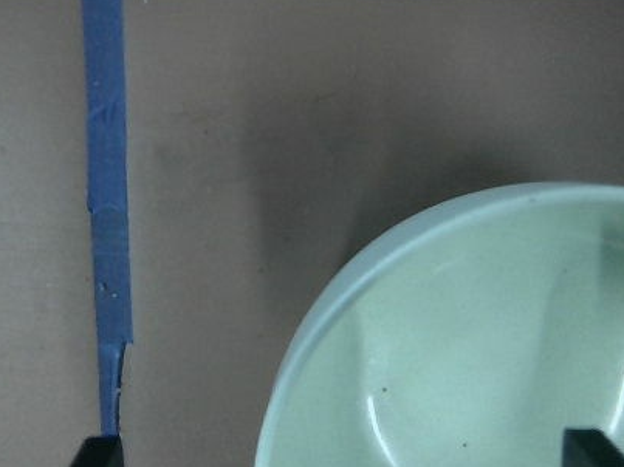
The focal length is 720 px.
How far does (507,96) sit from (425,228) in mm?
53

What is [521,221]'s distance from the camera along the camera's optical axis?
0.628ft

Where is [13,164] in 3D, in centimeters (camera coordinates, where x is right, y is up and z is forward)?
(-7.9, 1.8, 18.6)

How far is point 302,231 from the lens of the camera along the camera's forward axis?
0.20 m

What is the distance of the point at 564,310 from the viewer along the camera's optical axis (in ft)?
0.68

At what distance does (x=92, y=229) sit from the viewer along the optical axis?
0.19 meters

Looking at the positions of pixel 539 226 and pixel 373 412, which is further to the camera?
pixel 373 412

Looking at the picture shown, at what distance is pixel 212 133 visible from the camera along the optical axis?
0.19m

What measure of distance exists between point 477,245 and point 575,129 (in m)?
0.04

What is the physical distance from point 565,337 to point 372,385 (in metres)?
0.06

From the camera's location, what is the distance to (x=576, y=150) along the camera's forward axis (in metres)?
0.20

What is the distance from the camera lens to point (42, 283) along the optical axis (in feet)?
0.65

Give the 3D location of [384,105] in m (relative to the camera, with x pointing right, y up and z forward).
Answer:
(0.019, 0.034, 0.191)

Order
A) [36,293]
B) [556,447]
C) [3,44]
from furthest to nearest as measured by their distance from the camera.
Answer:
[556,447]
[36,293]
[3,44]

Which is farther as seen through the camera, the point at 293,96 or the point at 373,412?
the point at 373,412

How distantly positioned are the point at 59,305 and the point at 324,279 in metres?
0.07

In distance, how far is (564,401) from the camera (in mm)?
218

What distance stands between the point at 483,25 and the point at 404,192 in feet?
0.16

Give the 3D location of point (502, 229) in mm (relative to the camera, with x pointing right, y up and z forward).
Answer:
(51, 1, 194)

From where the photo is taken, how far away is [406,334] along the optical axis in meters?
0.21

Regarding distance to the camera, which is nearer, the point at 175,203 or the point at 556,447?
the point at 175,203

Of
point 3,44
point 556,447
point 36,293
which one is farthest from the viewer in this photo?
point 556,447

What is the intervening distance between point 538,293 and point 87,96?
0.13m
